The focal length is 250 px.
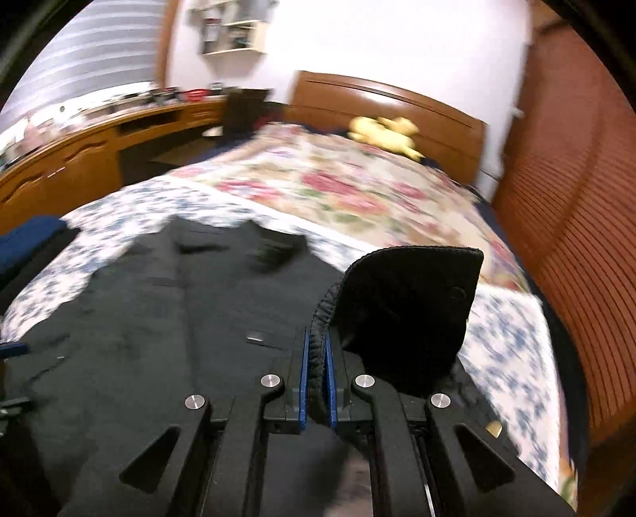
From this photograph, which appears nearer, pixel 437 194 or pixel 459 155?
pixel 437 194

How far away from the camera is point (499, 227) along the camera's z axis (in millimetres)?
996

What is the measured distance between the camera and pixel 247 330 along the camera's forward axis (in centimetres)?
38.8

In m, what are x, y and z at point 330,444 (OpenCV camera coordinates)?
(0.016, 0.225, 0.258)

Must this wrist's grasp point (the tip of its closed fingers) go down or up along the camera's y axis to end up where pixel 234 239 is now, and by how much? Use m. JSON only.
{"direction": "up", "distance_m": 0.107}

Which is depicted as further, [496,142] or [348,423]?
[496,142]

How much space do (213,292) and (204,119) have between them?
1560mm

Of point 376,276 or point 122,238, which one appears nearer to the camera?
point 376,276

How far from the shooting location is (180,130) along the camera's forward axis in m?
1.210

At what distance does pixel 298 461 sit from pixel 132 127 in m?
1.569

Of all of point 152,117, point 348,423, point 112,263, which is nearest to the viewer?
point 348,423

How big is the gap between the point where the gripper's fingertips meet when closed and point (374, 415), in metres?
0.070

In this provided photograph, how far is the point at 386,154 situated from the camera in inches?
51.96

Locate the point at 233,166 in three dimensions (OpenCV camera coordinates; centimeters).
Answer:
(-35.6, -43.7, 92.6)

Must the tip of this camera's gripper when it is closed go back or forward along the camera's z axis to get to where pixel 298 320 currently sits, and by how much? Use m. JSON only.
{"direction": "forward", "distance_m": 0.292}

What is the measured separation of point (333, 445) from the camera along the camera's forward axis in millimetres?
258

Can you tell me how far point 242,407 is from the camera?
62 millimetres

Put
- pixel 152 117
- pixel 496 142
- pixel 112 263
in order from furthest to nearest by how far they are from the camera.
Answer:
pixel 496 142
pixel 152 117
pixel 112 263

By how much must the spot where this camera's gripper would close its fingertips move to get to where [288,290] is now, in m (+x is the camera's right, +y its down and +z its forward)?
(-0.056, 0.003, 0.339)

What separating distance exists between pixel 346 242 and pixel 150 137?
130.0cm

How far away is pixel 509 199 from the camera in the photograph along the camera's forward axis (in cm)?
100.8

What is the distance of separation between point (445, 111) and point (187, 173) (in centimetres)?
164.0

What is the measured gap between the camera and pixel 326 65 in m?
1.351

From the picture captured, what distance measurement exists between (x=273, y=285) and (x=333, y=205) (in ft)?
1.418

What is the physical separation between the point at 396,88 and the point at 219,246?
64.32 inches

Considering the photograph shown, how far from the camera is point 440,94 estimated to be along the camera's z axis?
124.4cm

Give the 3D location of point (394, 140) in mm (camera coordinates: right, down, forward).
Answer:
(475, -806, 1322)
